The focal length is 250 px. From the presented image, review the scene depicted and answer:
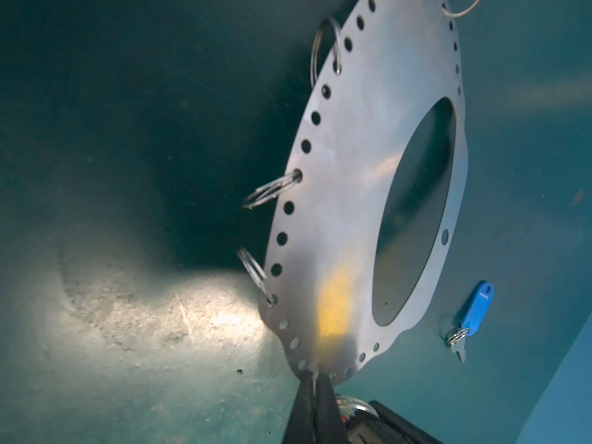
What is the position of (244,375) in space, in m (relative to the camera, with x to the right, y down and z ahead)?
(-0.028, 0.080, 0.133)

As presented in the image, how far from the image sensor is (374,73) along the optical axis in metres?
0.110

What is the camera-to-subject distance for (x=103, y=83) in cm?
8.5

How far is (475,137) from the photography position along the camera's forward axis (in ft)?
0.502

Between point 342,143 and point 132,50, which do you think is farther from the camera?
point 342,143

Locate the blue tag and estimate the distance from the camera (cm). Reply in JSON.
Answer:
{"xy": [477, 309], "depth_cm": 20.5}

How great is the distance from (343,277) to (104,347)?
0.346ft

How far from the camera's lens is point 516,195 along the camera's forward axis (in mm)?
188

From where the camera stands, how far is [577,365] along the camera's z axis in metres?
0.376

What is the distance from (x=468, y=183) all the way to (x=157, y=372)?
0.208 meters

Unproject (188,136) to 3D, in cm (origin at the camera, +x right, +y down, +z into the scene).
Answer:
(-3.9, -2.8, 9.6)

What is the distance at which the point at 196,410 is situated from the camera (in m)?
0.127

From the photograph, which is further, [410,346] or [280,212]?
[410,346]

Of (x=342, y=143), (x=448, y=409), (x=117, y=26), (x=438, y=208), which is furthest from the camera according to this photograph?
(x=448, y=409)

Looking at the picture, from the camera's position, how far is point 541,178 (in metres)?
0.196

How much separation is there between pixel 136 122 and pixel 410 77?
4.54 inches

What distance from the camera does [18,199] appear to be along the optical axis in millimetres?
84

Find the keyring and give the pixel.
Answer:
[340, 199]

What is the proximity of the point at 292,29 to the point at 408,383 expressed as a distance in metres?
0.247
